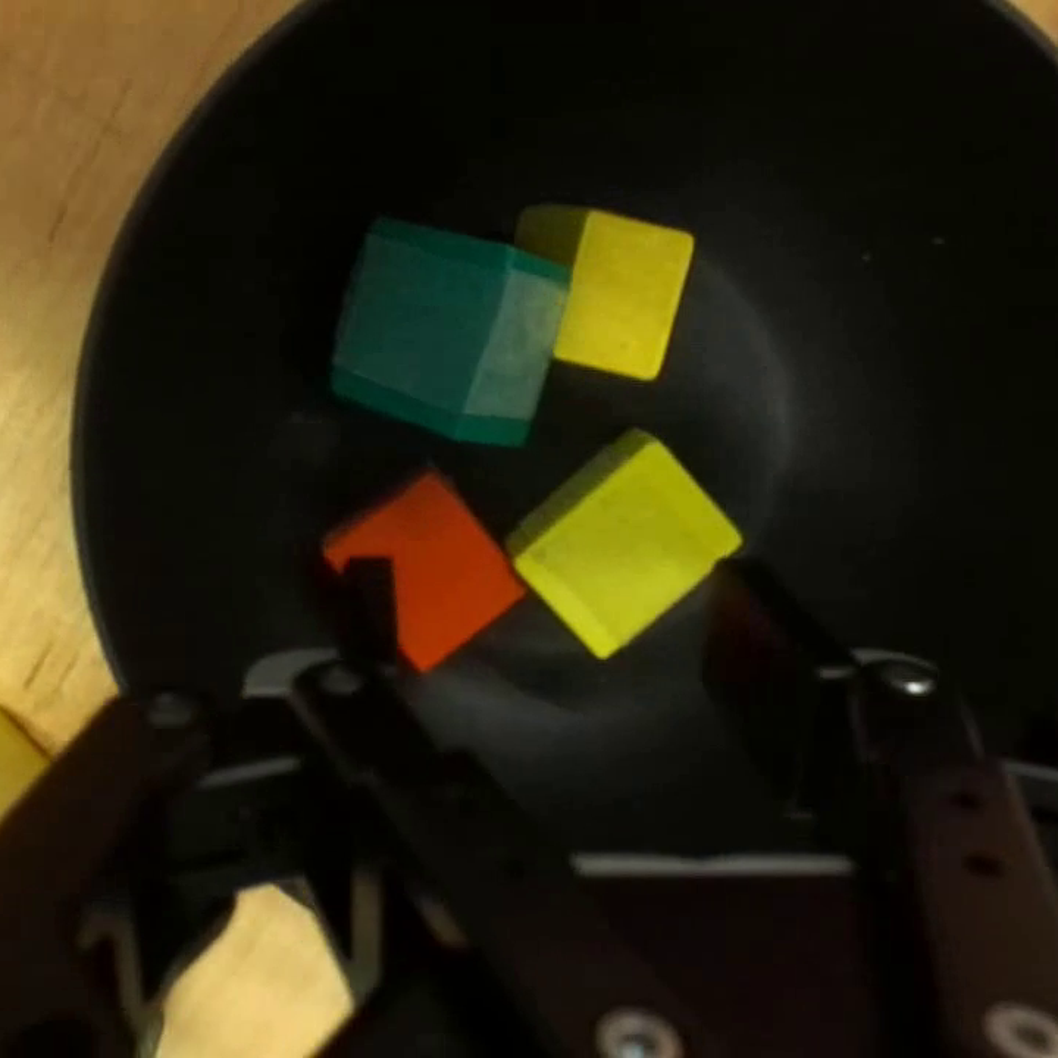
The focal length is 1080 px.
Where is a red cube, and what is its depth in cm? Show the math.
Position in the image: (451, 572)
Edge pixels: (374, 505), (477, 634)
Size in the image = √((477 - 374)² + (634 - 505)²) = 165 px
Real size ≈ 3.2 cm
Distance = focal length · real size / size in the image = 1080 · 3.2 / 165 = 20.9 cm
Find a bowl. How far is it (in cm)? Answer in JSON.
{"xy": [1004, 382], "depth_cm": 18.6}
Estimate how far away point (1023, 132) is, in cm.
16.0
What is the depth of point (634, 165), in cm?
19.9
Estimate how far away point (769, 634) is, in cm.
14.6
